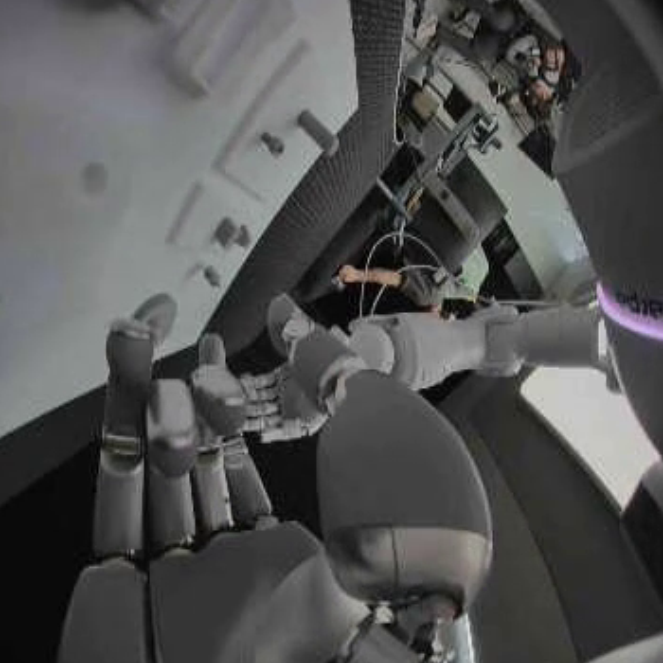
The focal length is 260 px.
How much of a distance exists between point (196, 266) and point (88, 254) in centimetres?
13.7

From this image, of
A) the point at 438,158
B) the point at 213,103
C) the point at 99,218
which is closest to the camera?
the point at 99,218

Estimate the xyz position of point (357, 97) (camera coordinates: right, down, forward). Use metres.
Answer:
(0.043, -0.239, 0.284)

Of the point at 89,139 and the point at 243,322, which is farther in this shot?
the point at 243,322

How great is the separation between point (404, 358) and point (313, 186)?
0.857 ft

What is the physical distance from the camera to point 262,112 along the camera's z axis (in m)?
0.172

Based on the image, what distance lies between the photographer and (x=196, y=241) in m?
0.218

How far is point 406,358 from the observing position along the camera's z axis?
0.407 meters

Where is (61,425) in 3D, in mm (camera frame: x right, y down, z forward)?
(-289, 72, 161)

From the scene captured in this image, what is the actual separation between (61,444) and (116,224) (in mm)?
249

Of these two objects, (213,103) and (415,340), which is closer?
(213,103)

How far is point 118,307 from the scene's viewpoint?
169 millimetres

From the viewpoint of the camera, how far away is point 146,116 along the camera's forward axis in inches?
3.92

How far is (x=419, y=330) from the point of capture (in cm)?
42.3

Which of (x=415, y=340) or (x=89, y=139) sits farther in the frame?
(x=415, y=340)

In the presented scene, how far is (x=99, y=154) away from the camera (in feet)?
0.283

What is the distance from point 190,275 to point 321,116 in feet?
0.662

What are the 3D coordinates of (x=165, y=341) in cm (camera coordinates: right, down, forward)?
(-21.6, 0.6, 28.7)

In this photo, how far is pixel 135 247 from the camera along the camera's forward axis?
0.499 feet

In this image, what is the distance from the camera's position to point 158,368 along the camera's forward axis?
31.2 centimetres

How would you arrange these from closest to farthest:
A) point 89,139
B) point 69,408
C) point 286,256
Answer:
1. point 89,139
2. point 69,408
3. point 286,256

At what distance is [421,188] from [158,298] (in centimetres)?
138.6

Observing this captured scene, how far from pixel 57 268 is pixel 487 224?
5.253 ft
